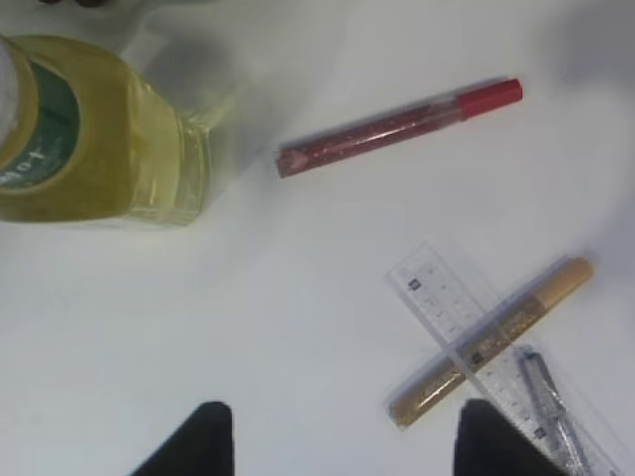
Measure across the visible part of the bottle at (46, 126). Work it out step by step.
True span ~ 6.0 cm
Endpoints: (18, 221), (73, 40)
Span in pixels = sqrt((73 - 18)**2 + (221 - 40)**2) = 189 px
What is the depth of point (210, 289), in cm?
34.7
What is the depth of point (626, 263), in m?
0.348
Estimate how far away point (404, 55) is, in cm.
34.3
